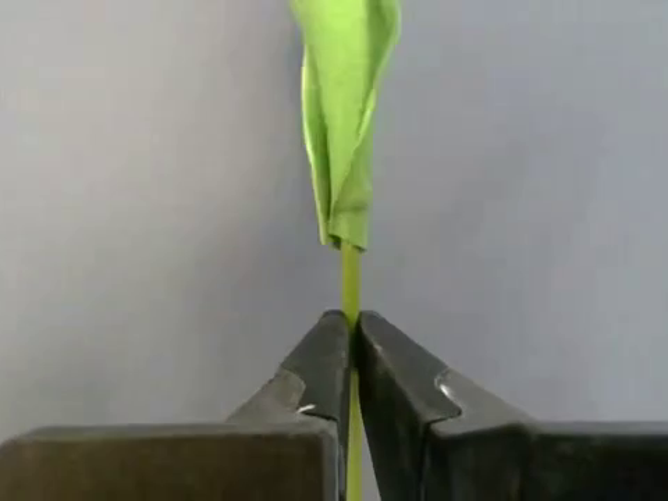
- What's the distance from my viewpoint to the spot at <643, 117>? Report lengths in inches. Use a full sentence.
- The camera's distance to the spot at <643, 117> comes out to 6.7 inches.
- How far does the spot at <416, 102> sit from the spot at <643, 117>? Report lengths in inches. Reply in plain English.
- Straight-line distance, the spot at <643, 117> to the spot at <416, 102>: 3.6 inches.
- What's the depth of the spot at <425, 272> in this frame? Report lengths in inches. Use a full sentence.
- Relative to the camera, the spot at <425, 272> sits at a depth of 5.7 inches.
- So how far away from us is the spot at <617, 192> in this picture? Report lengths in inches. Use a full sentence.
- From the viewpoint of this photo, the spot at <617, 192> is 6.6 inches away.
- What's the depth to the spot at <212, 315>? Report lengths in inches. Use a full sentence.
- In this image, the depth of the spot at <212, 315> is roughly 5.0 inches.
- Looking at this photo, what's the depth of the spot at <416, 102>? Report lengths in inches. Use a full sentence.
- From the lens, the spot at <416, 102> is about 5.6 inches away.
